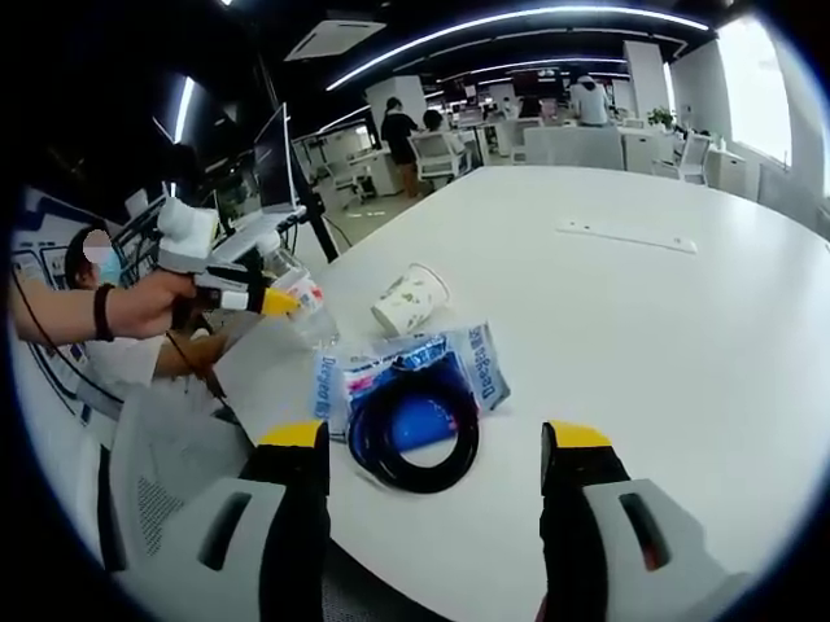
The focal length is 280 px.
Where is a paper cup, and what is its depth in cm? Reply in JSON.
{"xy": [410, 299], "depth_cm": 32.0}
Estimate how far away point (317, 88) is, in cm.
384.2
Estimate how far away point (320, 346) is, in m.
0.352
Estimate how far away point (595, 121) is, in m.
1.746
